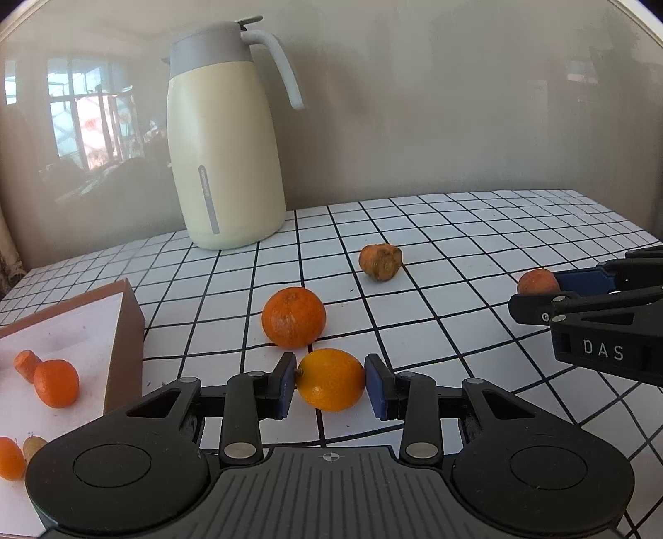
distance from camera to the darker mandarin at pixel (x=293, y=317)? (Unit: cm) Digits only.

19.1

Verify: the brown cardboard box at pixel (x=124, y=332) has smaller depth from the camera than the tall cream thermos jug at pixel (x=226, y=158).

Yes.

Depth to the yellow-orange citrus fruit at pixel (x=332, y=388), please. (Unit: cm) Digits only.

13.3

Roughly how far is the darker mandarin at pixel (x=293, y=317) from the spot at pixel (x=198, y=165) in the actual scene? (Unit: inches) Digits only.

8.4

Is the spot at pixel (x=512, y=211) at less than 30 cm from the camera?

No.

